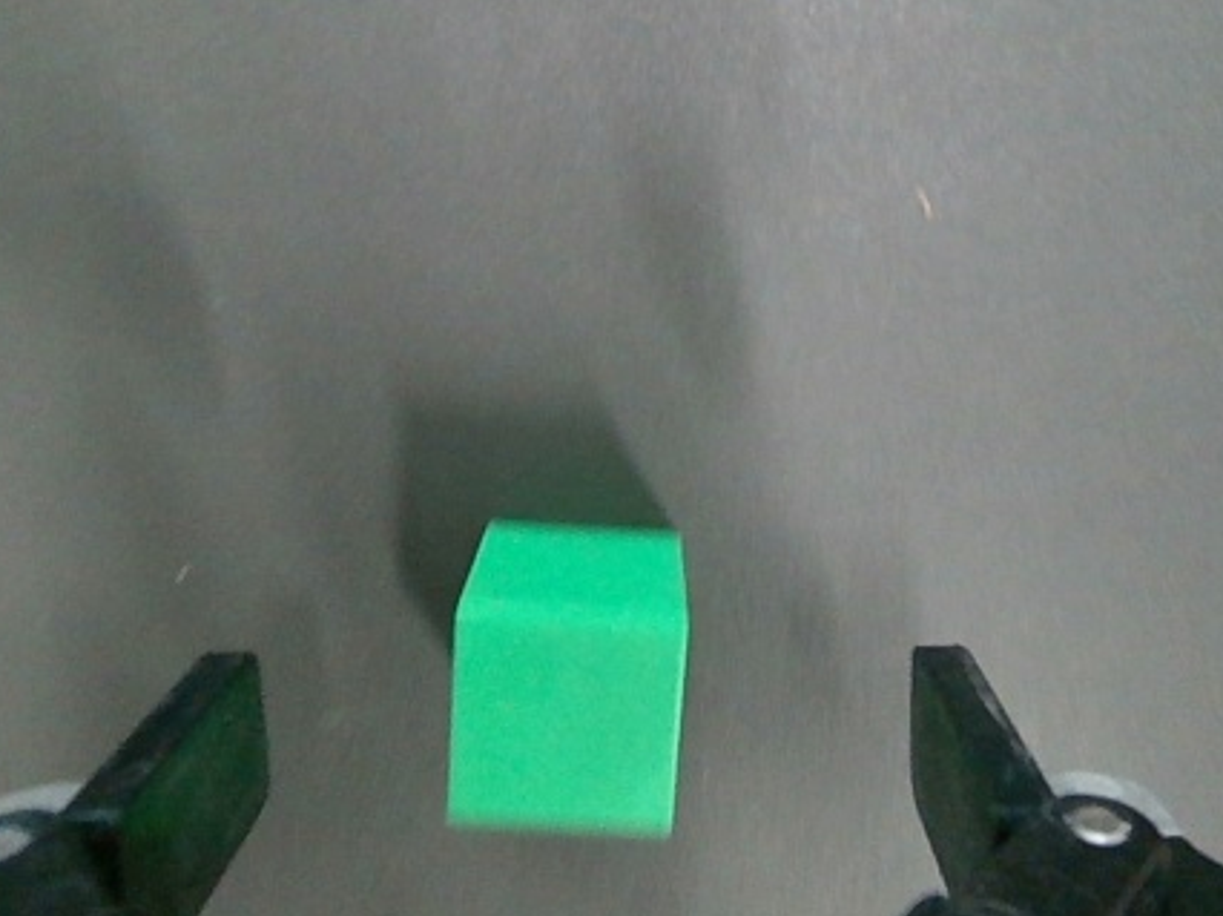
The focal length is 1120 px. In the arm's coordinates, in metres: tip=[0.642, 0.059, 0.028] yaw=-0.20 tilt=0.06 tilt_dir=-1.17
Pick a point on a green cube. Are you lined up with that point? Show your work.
Green cube: at (572, 621)
Where the gripper would land: (591, 712)
Offset right in the image ≈ -0.002 m
Offset up in the image ≈ 0.014 m
Image right, in the arm's axes = (cos(yaw), sin(yaw)) = (cos(-0.20), sin(-0.20)) = (0.980, -0.199)
Image up, in the arm's axes = (-sin(yaw), cos(yaw)) = (0.199, 0.980)
Move = offset right × image right + offset up × image up = -0.002 × (0.980, -0.199) + 0.014 × (0.199, 0.980) = (0.001, 0.014) m
Goal = tip + move = (0.642, 0.059) + (0.001, 0.014) = (0.643, 0.073) m
Distance to move = √(0.001² + 0.014²) = 0.014 m
Lined up (within 0.02 m)? 0.014 < 0.02, so yes
